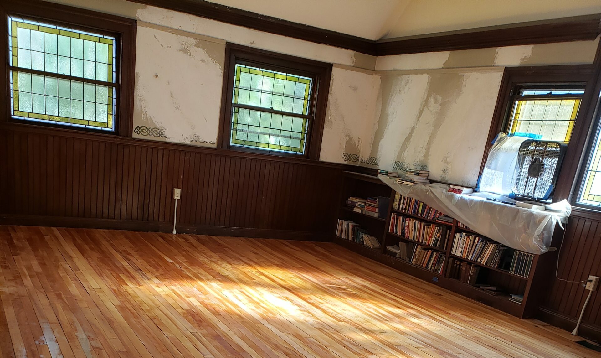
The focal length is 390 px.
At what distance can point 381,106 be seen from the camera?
5723 mm

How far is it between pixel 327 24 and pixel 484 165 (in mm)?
2761

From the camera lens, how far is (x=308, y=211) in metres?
5.76

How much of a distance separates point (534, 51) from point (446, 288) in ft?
8.75

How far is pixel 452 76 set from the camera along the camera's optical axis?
478 centimetres

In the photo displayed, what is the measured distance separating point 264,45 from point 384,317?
12.0 ft

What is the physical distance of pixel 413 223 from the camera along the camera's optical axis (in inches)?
186

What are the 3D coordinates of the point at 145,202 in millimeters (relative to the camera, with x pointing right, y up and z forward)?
(-1975, -294, 4961)

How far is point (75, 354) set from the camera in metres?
2.25

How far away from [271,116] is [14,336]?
384cm

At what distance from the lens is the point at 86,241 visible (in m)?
4.30

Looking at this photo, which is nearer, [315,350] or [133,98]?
[315,350]

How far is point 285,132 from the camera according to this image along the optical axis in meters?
5.60

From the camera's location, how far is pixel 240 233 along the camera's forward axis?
5.46m

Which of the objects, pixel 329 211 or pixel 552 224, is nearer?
pixel 552 224

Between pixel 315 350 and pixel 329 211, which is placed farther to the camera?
pixel 329 211

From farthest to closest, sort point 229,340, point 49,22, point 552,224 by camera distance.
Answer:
point 49,22
point 552,224
point 229,340

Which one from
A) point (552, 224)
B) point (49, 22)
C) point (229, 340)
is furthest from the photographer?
point (49, 22)

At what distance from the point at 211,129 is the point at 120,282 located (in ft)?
7.72

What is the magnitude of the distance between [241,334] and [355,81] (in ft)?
13.4

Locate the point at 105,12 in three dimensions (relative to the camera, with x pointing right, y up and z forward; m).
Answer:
(-2.23, 1.90, 4.45)

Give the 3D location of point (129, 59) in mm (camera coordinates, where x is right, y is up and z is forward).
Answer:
(-2030, 1420, 4625)

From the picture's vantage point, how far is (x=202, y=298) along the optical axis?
327 centimetres
